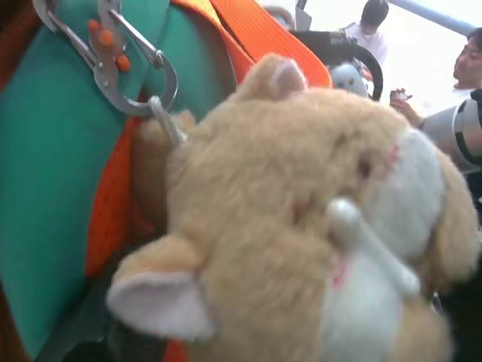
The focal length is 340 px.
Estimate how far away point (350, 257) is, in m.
0.061
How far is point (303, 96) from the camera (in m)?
0.074
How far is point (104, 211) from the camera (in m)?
0.076
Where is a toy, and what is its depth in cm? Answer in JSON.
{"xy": [317, 212], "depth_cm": 6.2}
